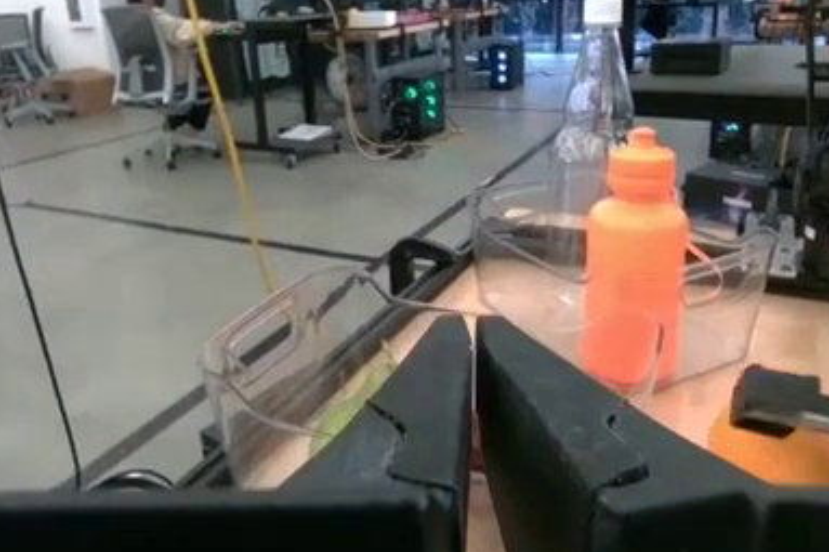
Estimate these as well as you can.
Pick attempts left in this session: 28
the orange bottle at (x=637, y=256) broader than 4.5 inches Nope.
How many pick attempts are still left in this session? There are 28 pick attempts left in this session.
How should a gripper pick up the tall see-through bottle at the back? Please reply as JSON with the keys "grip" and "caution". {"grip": "Close gently around the body and lift straight up", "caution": "It may be fragile or slippery, so avoid squeezing hard or tipping it"}
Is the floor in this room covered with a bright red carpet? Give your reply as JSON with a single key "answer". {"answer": "no"}
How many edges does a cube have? Twelve edges
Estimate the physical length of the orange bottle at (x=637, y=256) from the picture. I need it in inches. 7.6 inches.
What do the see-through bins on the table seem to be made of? They seem to be made of clear plastic.
